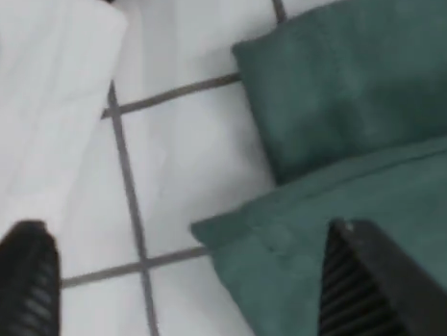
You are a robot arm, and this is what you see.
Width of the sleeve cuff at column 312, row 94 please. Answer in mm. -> I'd say 22 mm.
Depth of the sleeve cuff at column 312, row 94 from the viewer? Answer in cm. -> Estimated at 20.6 cm.
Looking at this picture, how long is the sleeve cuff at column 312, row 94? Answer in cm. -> Probably 3.4 cm.
